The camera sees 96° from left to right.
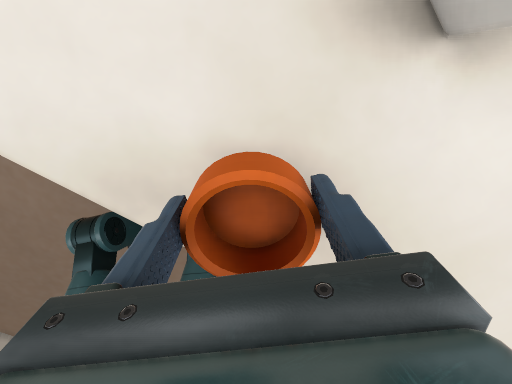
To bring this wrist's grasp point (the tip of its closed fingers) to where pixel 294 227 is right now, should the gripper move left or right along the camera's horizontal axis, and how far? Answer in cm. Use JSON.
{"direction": "right", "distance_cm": 3.1}

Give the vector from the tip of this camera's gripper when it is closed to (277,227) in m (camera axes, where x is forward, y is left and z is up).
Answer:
(0.008, -0.019, -0.020)

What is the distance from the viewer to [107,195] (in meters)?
0.217

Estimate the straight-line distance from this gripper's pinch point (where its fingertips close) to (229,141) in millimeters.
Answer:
64

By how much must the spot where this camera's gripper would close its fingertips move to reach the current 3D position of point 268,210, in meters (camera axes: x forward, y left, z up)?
(0.001, -0.013, -0.008)

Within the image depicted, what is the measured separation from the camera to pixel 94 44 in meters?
0.161

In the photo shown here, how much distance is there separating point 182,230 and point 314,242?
74mm

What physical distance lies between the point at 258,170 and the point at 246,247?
2.99 inches

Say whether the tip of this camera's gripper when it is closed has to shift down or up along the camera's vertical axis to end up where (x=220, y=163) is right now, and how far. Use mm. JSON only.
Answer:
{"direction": "up", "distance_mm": 20}

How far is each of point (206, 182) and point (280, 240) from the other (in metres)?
0.075

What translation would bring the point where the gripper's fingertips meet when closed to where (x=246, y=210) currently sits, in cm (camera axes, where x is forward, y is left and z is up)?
(0.1, 0.2, -0.8)

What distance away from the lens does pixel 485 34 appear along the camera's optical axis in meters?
0.158

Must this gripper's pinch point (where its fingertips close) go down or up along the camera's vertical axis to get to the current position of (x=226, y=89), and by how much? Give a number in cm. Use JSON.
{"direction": "up", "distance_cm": 8.1}

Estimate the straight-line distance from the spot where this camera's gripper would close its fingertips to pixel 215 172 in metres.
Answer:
0.038

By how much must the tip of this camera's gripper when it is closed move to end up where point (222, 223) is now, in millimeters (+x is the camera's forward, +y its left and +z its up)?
(6, 18, -17)

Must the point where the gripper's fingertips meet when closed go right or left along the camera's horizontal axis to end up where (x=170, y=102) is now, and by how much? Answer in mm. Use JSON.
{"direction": "left", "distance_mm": 61}

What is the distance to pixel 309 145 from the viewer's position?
19.4 centimetres

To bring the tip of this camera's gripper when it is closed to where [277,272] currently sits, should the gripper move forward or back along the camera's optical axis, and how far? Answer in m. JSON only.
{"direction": "back", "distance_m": 0.089}

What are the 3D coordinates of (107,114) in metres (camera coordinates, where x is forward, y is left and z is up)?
(0.182, 0.117, 0.061)

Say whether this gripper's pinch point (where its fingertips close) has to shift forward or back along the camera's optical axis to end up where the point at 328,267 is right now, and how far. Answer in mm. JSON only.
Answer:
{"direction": "back", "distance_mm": 90}
